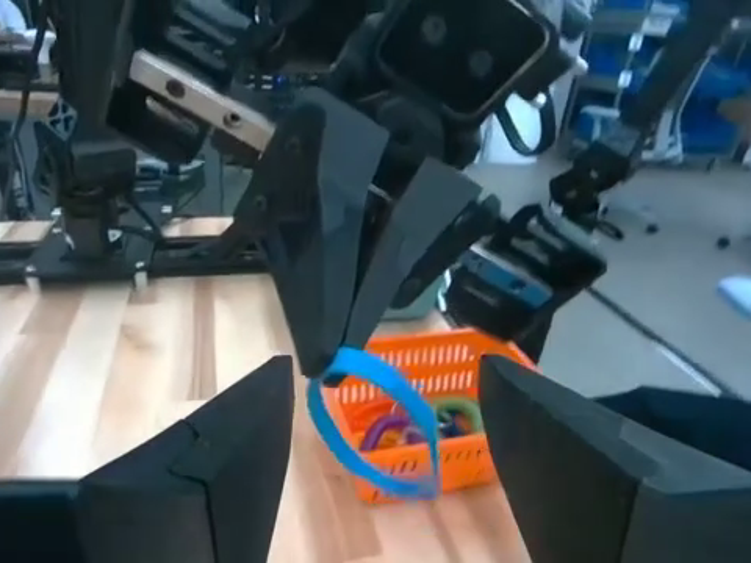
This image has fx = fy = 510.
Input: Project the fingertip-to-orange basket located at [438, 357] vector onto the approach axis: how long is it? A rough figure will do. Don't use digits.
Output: Two hundred sixty-three millimetres.
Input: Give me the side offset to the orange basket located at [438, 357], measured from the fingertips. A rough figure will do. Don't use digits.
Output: Right sixty-two millimetres.
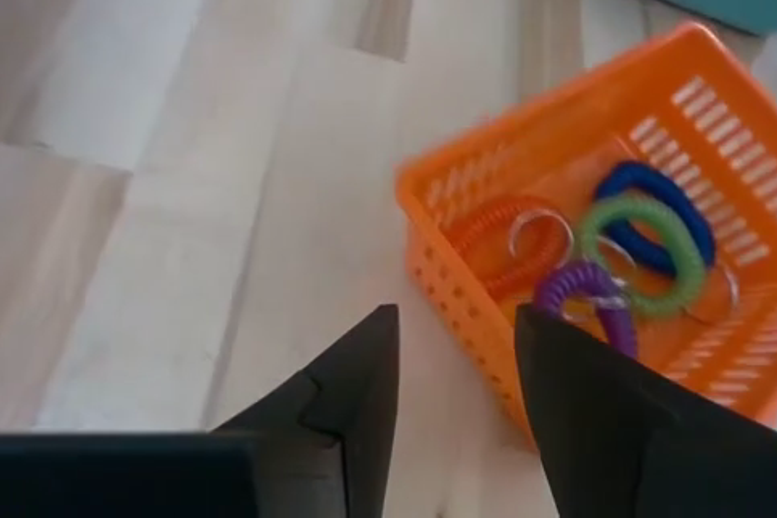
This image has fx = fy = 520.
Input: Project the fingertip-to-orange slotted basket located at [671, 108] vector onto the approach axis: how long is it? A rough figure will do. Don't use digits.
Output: One hundred twenty-eight millimetres.
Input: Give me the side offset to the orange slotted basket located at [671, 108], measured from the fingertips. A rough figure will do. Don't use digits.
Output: Right ninety-eight millimetres.
